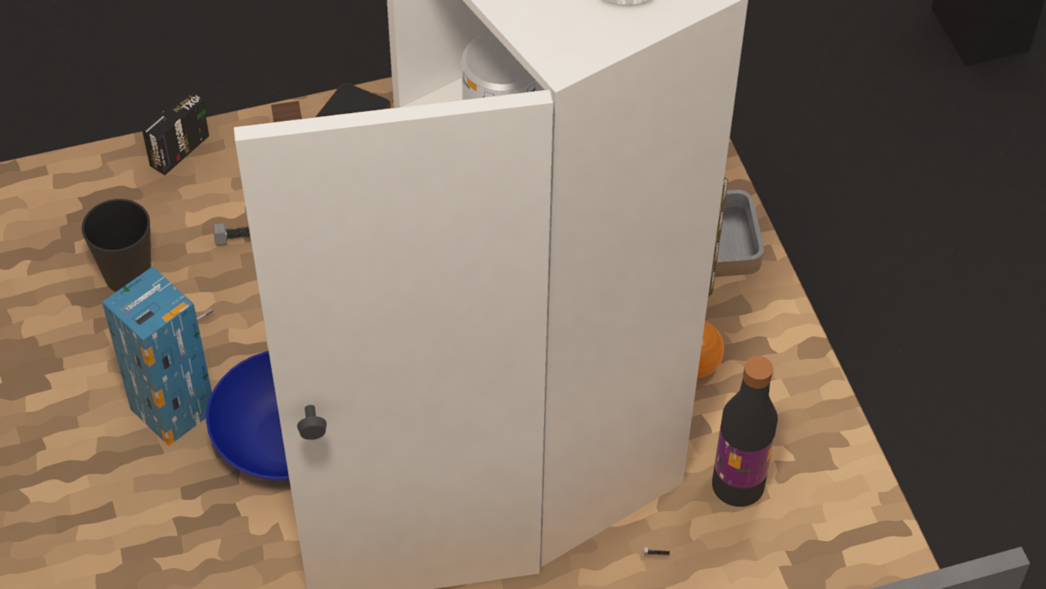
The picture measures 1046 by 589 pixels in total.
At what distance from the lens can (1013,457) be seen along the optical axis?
3329mm

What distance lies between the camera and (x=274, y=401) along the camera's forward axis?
2.348m

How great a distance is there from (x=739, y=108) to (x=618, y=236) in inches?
79.00

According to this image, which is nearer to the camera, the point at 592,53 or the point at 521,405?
the point at 592,53

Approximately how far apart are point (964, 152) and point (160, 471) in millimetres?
1935

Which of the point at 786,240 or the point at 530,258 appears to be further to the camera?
the point at 786,240

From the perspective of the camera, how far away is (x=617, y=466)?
2163mm

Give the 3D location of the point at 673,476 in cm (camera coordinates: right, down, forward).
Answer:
(16.8, 20.3, 226.6)

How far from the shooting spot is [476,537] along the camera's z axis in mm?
2134

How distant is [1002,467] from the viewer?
10.881ft

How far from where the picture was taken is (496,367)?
74.39 inches

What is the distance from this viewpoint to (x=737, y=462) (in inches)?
86.77

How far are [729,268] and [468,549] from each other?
53.1 centimetres

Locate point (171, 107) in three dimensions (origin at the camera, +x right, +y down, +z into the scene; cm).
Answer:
(-44.0, -23.4, 253.6)

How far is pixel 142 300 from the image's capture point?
2.181 m

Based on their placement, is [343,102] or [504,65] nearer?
[504,65]

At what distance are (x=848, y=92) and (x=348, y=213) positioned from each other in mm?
2288

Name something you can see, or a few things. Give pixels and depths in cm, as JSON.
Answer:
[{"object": "box", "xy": [175, 132], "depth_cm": 253.1}]
